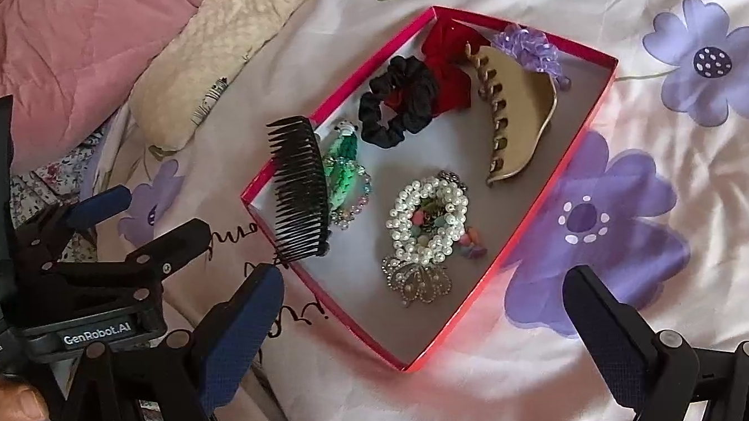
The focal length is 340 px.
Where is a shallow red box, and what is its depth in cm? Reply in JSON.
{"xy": [346, 279], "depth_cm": 23.9}
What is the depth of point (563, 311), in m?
0.190
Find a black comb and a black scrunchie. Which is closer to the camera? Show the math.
Black comb: pixel (303, 199), depth ~ 26.2 cm
Black scrunchie: pixel (405, 76), depth ~ 29.4 cm
Compare the depths: 26.2 < 29.4
Closer to the camera: black comb
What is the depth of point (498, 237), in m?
0.225
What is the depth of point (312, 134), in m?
0.284
